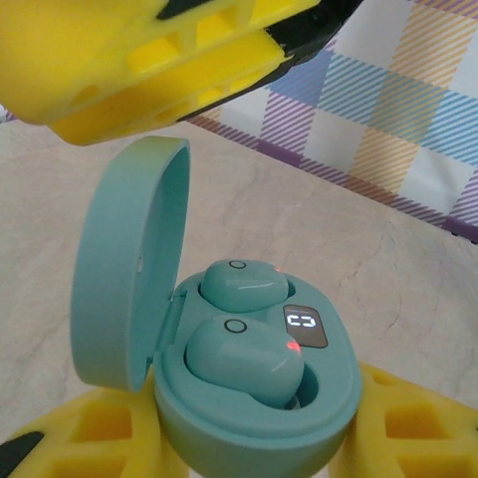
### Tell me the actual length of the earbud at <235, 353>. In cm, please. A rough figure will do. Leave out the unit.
2

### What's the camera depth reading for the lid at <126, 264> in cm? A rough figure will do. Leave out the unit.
5

